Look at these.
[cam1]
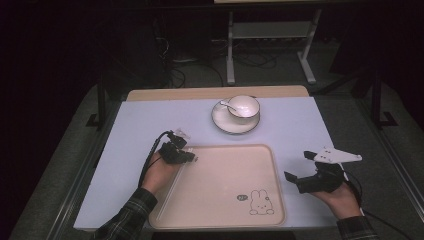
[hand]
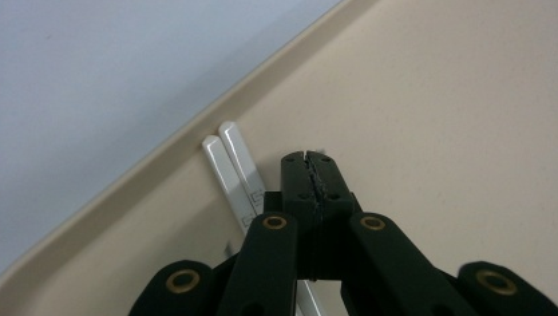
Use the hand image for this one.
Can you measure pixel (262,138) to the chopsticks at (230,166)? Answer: ~1.8 cm
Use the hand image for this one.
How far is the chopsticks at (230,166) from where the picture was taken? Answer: ~12.0 cm
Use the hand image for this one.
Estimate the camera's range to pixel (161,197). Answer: ~11.4 cm
